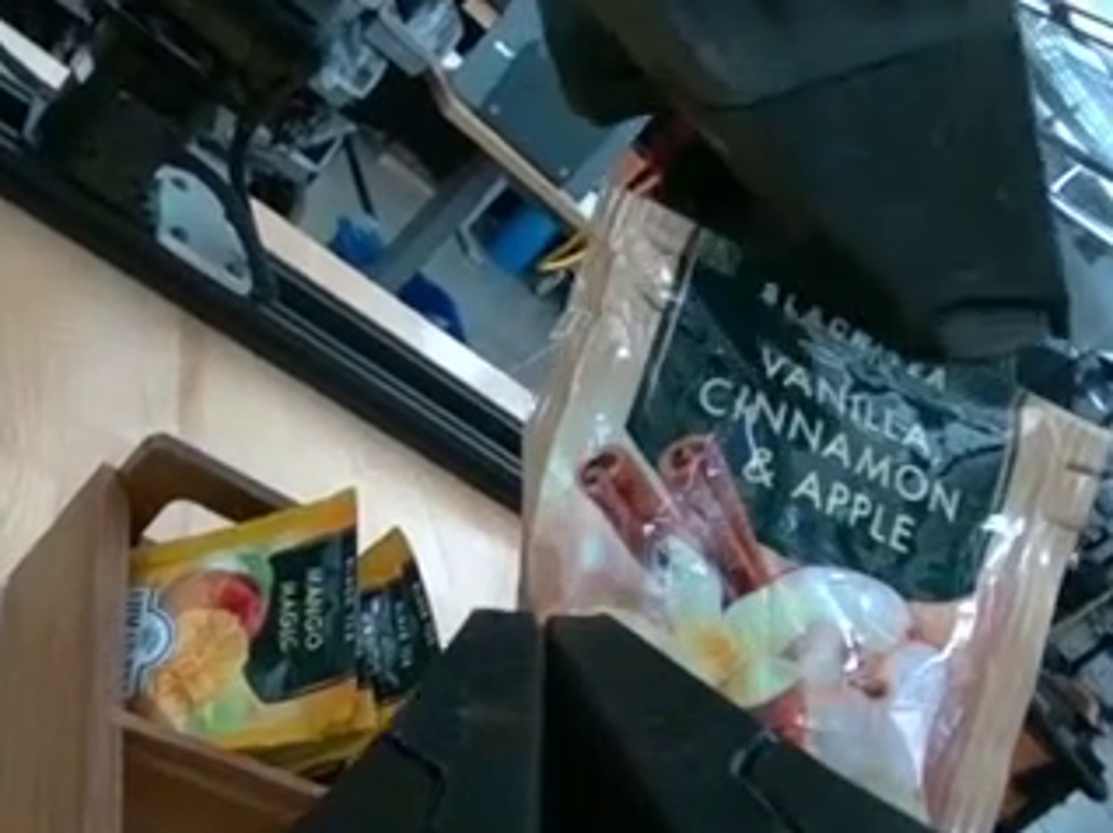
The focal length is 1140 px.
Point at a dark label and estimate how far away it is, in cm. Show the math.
Position in the image: (859, 435)
Edge pixels: (767, 549), (868, 341)
Span in pixels = √((868 - 767)² + (549 - 341)²) = 231 px
Physical span ≈ 2.6 cm
Distance from the camera = focal length × physical span / span in pixels = 1140 × 2.6 / 231 = 12.8 cm
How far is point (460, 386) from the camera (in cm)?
63.5
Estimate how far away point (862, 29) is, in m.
0.118
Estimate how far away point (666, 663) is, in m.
0.089
